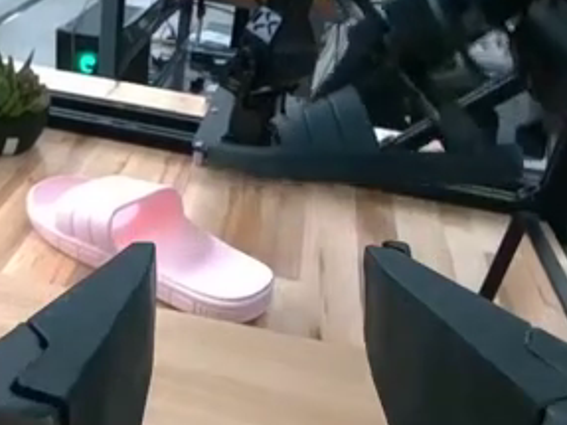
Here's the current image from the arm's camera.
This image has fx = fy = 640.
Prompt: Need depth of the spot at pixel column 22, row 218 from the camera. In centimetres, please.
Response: about 61.5 centimetres

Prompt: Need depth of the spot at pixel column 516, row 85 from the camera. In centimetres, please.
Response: about 48.4 centimetres

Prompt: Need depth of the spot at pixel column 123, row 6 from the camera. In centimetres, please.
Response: about 185.1 centimetres

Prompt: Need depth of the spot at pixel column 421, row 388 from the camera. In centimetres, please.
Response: about 8.7 centimetres

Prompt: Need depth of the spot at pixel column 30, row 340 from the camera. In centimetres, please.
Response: about 6.9 centimetres

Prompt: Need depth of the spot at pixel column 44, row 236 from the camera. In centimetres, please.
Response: about 58.2 centimetres

